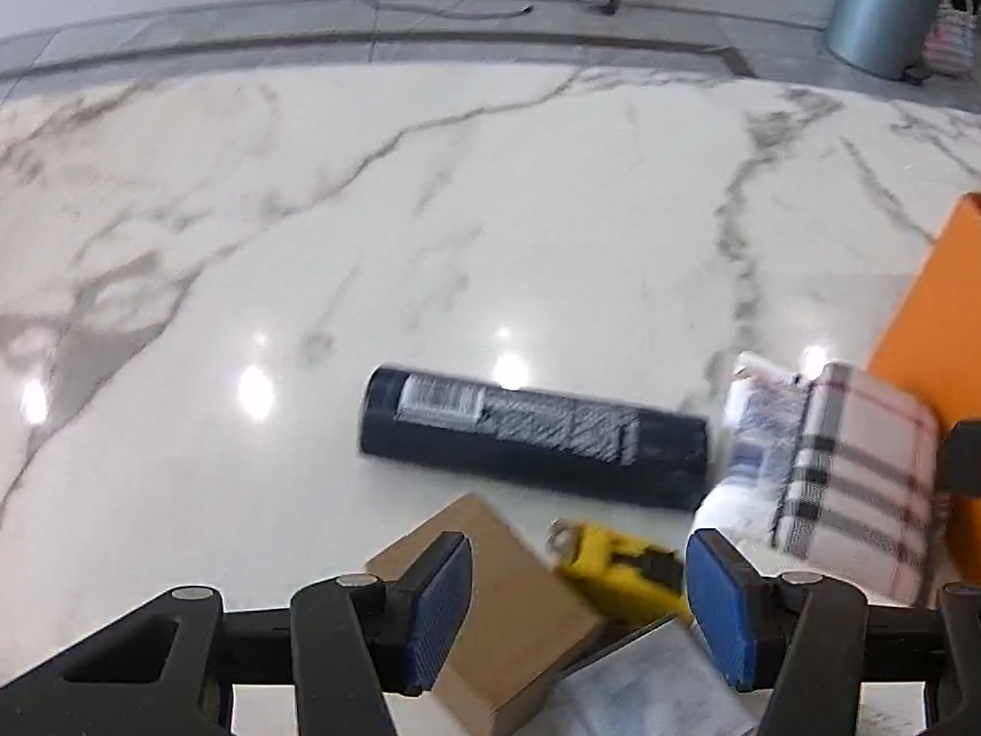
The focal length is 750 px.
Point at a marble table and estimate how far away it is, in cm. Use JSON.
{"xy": [334, 241], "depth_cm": 37.2}
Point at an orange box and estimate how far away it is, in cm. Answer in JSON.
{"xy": [959, 342], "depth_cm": 29.1}
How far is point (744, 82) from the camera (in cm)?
55.9
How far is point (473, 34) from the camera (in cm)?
140.9
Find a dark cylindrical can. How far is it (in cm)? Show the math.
Pixel: (536, 438)
Opposite edges: (360, 409), (709, 467)
Apparent span = sqrt((709 - 360)**2 + (467 - 409)**2) = 354 px
Real span ~ 13.3 cm
Distance from the camera = focal length * real span / apparent span = 750 * 13.3 / 354 = 28.2 cm
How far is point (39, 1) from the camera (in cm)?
123.6
